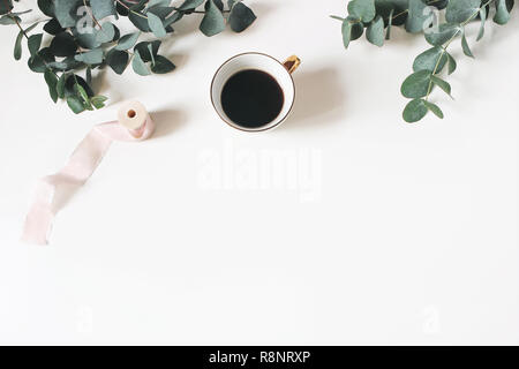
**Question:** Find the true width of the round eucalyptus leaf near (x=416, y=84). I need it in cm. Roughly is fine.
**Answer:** 3

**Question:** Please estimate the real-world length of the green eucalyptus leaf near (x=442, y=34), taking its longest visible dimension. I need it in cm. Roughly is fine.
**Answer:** 4

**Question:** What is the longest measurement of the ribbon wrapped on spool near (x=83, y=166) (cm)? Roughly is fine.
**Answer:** 20

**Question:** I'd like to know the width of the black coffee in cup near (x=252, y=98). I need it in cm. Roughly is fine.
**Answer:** 7

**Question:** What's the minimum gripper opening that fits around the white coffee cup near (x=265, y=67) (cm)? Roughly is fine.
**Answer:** 9

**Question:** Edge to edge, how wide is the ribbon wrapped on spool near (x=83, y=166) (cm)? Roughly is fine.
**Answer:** 3

